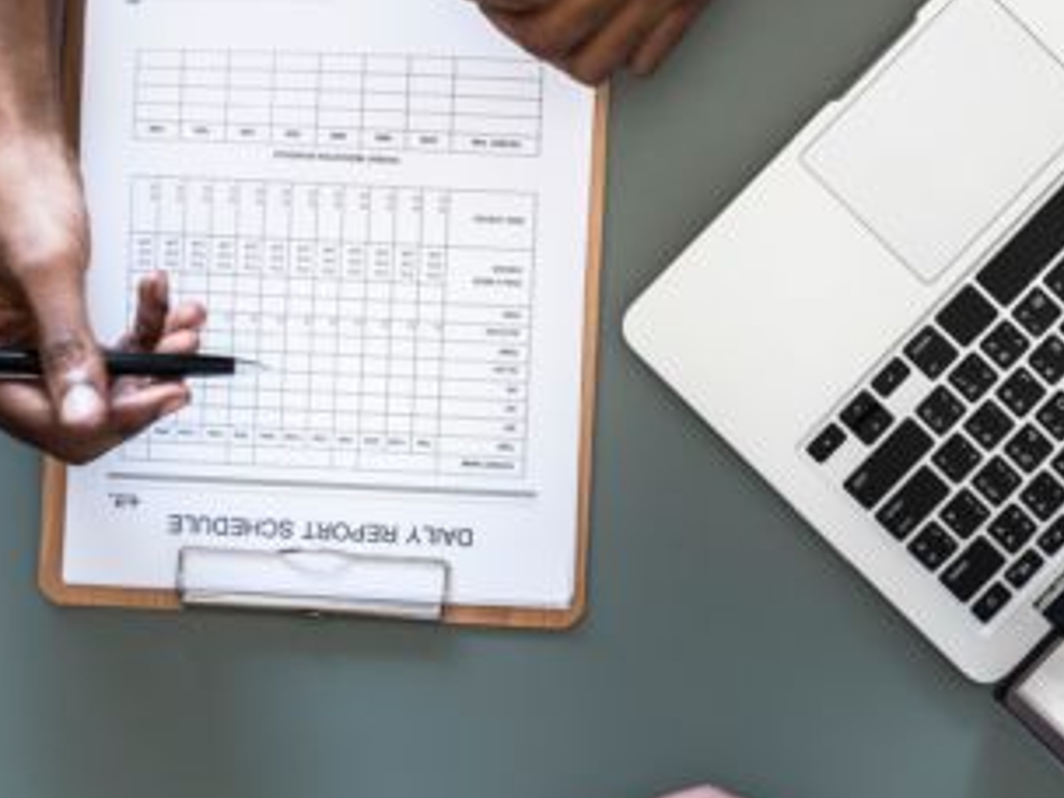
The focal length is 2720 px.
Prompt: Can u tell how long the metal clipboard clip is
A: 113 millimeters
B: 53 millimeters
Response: A

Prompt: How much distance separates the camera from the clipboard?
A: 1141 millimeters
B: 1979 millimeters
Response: A

